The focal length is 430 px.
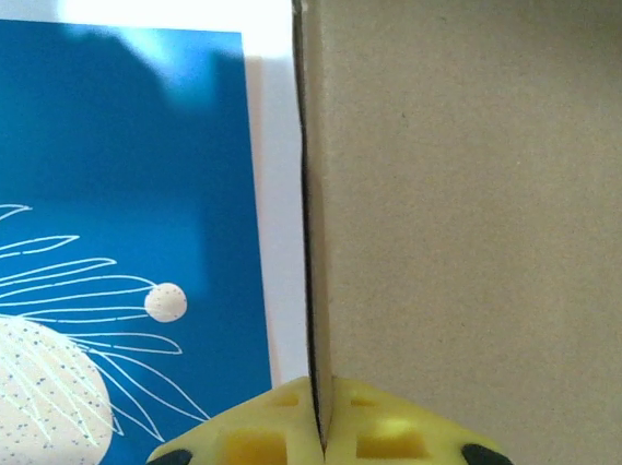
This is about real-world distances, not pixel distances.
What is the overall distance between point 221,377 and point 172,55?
0.947 ft

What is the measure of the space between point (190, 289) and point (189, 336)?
0.044 meters

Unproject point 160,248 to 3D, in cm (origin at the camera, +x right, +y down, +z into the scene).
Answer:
(-13.0, 1.4, 37.2)

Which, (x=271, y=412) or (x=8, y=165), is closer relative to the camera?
(x=271, y=412)

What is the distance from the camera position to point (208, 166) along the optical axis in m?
0.377

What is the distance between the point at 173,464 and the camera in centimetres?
6.0

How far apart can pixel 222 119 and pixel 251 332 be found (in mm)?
198

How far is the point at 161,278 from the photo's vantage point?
37.6cm

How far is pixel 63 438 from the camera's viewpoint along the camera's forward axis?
365 mm

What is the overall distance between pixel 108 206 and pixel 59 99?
0.088 meters

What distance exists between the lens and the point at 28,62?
12.72 inches

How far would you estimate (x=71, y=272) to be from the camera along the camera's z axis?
35.1 centimetres

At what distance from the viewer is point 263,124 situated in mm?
389

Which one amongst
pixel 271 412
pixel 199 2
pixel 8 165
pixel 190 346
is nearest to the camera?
pixel 271 412

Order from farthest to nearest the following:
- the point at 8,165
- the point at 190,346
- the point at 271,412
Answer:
the point at 190,346 > the point at 8,165 > the point at 271,412

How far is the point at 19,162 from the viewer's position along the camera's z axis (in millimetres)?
329

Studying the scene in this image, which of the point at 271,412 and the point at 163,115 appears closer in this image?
the point at 271,412

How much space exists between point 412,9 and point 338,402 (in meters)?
0.111

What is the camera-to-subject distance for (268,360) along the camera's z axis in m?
0.420

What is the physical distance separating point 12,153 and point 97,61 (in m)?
0.095

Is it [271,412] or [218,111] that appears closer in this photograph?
[271,412]

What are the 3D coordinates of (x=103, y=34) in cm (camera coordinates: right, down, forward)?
(-16.1, -15.4, 33.7)

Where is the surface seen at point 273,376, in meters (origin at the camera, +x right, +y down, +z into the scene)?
(-0.037, 0.143, 0.424)
